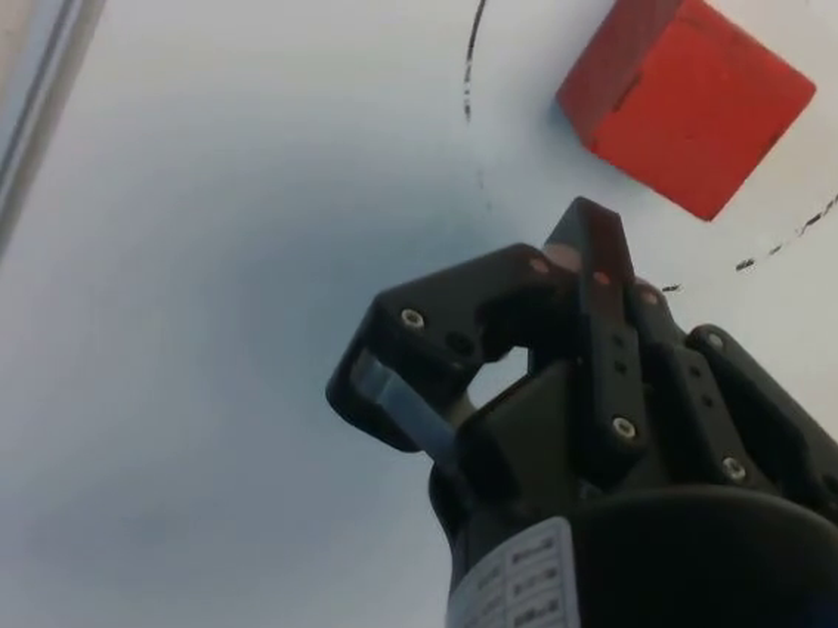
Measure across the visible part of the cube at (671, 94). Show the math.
Actual size ≈ 6.8 cm
Edges: (592, 36), (761, 160)
Size in pixels = √((761 - 592)² + (160 - 36)²) = 210 px
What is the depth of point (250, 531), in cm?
41.1
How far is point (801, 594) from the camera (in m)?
0.11
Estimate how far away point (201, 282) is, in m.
0.33
